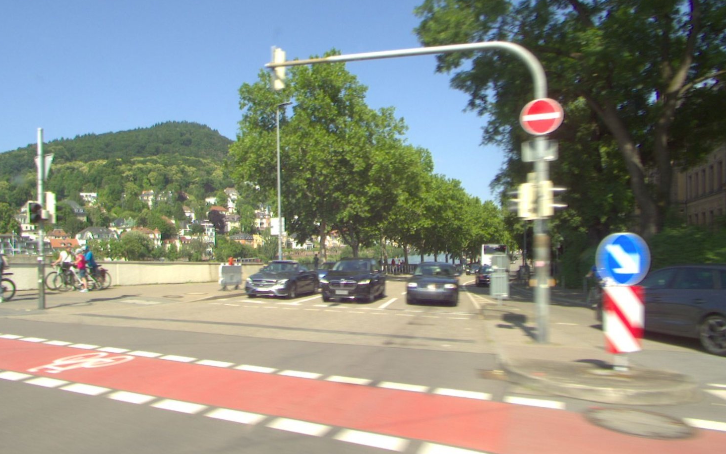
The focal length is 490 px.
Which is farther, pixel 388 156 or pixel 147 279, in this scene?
pixel 388 156

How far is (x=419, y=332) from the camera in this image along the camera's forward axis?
10.4m

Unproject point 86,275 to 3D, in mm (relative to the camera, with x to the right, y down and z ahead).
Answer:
(-10671, 1794, 17867)

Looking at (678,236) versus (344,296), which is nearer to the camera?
(344,296)

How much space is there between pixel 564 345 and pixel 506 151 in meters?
20.0

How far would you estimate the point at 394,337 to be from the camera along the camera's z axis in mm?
9507

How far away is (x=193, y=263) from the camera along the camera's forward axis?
25653mm

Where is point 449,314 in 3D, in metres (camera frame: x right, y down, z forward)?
(2.43, 2.42, 14.07)

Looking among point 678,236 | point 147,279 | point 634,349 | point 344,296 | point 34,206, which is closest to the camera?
point 634,349

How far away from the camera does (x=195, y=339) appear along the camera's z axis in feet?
28.4

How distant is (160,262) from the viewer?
77.3ft

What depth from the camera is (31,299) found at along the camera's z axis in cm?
1404

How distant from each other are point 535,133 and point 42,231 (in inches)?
494

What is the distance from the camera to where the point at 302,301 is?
17.0m

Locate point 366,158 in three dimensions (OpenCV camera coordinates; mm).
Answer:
(210, -4859, 36277)

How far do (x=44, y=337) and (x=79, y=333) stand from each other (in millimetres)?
619

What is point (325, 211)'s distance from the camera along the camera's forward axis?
3596 cm

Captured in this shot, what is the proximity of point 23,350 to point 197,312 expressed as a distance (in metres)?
5.74

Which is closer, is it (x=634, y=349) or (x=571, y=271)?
(x=634, y=349)

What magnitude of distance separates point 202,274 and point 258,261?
17.3 feet

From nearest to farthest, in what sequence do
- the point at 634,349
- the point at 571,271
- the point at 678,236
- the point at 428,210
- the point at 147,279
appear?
the point at 634,349 → the point at 678,236 → the point at 147,279 → the point at 571,271 → the point at 428,210

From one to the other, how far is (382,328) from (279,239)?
15.4 m

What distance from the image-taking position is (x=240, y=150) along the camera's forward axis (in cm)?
3458
